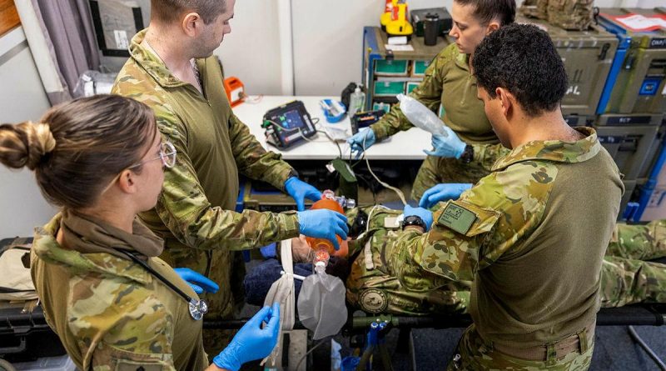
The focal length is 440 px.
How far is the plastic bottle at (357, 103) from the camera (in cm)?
297.5
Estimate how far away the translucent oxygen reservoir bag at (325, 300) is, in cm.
163.7
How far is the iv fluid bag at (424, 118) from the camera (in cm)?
204.9
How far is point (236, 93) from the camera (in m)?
3.07
